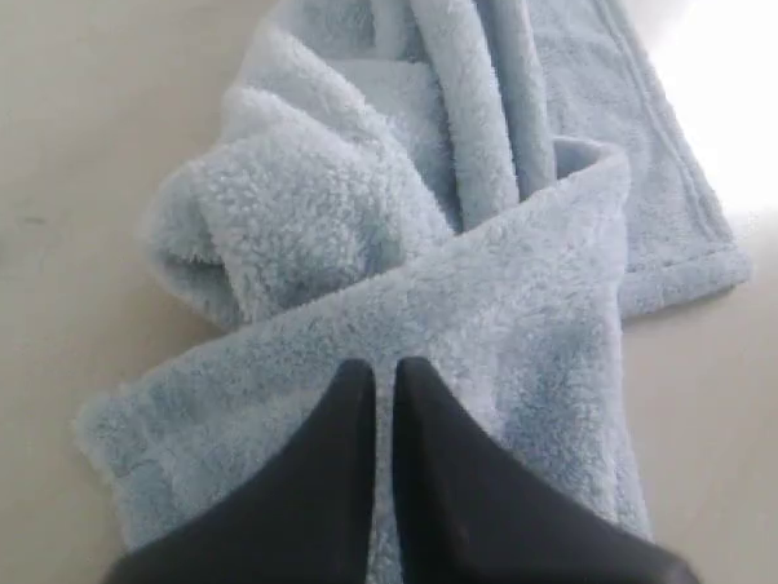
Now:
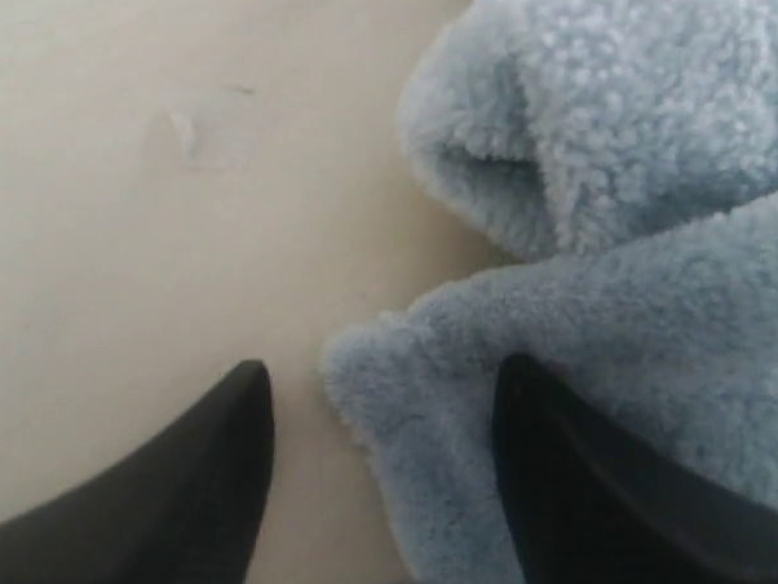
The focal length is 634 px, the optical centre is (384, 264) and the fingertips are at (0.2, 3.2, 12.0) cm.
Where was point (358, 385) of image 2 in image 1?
[98, 440]
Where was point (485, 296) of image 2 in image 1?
[192, 364]
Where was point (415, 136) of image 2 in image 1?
[145, 248]
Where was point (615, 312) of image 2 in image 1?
[274, 357]
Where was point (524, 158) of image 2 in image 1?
[218, 261]
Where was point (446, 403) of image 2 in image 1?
[168, 450]
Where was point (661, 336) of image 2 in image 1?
[300, 370]
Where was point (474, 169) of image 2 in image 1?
[194, 272]
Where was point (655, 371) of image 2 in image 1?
[301, 396]
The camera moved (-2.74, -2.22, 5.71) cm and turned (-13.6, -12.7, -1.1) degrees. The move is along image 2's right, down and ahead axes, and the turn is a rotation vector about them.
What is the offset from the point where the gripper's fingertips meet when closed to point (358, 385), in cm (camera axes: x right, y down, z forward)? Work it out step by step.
Same point in image 1: (98, 440)
Lens distortion: small
Without the rotation = (98, 440) rotated by (13.6, 12.7, 1.1) degrees = (260, 275)
Shift in y = 275 - 385 = -110 px
Pixels from centre = 275 - 264 = 11 px
Depth = (focal length * move down - pixels from centre * move ahead) / shift = (634 * (-2.22) - 11 * 5.71) / (-110) = (-1407.48 - 62.81) / (-110) = -1470.29 / (-110) = 13.4 cm
Right of the camera = (x - centre x) * depth / focal length = (358 - 384) * 13.4 / 634 = -0.5 cm
Down from the camera = (y - centre y) * depth / focal length = (385 - 264) * 13.4 / 634 = 2.6 cm
From the fingertips = (right, down, depth) - fingertips = (-0.5, 2.6, 13.4) - (0.2, 3.2, 12.0) = (-0.7, -0.6, 1.4) cm
Between the fingers? no
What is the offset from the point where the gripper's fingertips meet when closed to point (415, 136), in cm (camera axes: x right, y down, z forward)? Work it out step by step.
Same point in image 1: (145, 248)
Lens distortion: small
Without the rotation = (145, 248) rotated by (13.6, 12.7, 1.1) degrees = (292, 95)
Shift in x = 292 - 415 = -123 px
Pixels from centre = 292 - 384 = -92 px
Depth = (focal length * move right - pixels from centre * move ahead) / shift = (634 * (-2.74) - (-92) * 5.71) / (-123) = (-1737.16 - (-525.32)) / (-123) = -1211.84 / (-123) = 9.9 cm
Right of the camera = (x - centre x) * depth / focal length = (415 - 384) * 9.9 / 634 = 0.5 cm
Down from the camera = (y - centre y) * depth / focal length = (136 - 264) * 9.9 / 634 = -2.0 cm
From the fingertips = (right, down, depth) - fingertips = (0.5, -2.0, 9.9) - (0.2, 3.2, 12.0) = (0.3, -5.2, -2.1) cm
Between the fingers? no
